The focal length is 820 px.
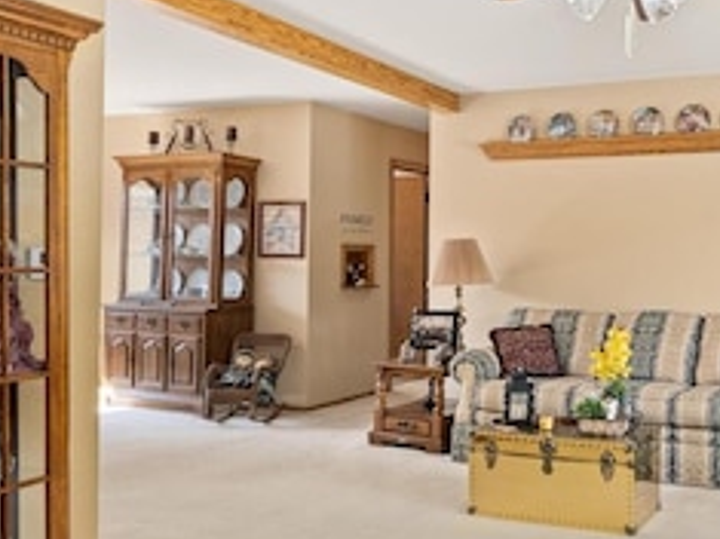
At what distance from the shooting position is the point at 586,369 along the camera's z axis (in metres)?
5.00

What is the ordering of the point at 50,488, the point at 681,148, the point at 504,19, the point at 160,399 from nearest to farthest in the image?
the point at 50,488 < the point at 504,19 < the point at 681,148 < the point at 160,399

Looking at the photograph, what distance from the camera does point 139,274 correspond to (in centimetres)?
748

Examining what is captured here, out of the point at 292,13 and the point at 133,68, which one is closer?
the point at 292,13

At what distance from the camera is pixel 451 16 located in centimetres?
416

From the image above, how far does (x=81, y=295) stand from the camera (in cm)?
363

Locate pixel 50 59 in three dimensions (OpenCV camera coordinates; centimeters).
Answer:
(-94, -68, 303)

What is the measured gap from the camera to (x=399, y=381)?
5.66 metres

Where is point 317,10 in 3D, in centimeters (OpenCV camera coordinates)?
(-16, -128, 426)

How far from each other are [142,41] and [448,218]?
7.55 ft

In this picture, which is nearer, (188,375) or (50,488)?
(50,488)

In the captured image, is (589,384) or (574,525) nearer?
(574,525)

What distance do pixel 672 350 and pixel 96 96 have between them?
3.26 metres

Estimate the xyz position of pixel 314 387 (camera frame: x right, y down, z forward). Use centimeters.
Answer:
(-28, 95, 694)

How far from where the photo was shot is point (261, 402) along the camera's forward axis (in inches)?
260

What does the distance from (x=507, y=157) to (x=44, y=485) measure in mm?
3788

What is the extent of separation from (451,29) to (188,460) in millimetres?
2934

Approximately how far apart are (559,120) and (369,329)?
2813 millimetres

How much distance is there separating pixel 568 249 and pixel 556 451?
2.25 m

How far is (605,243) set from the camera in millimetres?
5419

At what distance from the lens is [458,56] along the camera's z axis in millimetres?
4948

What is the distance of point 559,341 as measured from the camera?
5.14 metres

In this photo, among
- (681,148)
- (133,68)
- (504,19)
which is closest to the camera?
(504,19)
